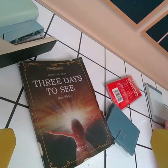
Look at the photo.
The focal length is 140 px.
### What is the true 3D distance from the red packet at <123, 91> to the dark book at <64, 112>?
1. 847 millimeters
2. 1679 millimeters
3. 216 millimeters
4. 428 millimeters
3

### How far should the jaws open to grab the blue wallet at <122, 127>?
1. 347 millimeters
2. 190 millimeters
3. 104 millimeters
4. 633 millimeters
3

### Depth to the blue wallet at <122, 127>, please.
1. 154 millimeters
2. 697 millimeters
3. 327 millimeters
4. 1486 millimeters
3

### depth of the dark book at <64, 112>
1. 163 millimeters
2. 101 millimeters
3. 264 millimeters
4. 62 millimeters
3

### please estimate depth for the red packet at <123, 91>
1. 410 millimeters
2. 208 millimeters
1

